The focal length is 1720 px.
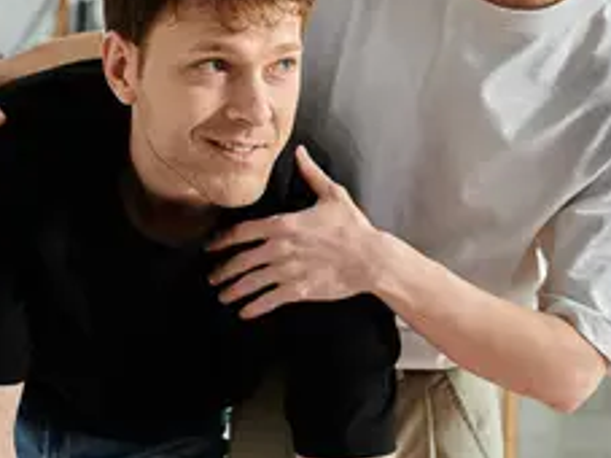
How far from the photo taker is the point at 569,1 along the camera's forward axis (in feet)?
7.08

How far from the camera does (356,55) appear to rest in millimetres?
2186

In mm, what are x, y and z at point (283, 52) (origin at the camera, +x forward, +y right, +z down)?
(1823, -23, -188)

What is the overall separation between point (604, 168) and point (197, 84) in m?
0.62

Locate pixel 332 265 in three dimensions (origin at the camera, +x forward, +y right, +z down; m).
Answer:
(1.84, 0.03, 0.04)

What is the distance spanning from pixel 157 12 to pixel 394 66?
17.8 inches

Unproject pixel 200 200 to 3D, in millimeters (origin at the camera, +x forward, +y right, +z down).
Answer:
(1940, -118, -32)

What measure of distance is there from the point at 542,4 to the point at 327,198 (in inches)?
17.7

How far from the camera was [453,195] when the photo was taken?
2.18m

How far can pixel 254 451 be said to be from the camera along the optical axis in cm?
210

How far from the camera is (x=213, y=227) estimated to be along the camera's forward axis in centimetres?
195

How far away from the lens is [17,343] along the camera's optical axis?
191 cm

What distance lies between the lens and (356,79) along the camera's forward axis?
2.18 metres

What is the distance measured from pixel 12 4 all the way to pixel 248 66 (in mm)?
2937

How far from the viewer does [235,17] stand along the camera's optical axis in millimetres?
1776

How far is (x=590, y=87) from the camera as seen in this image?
7.11ft

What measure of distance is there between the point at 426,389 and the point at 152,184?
1.82 feet

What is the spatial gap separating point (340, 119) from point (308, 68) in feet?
0.26
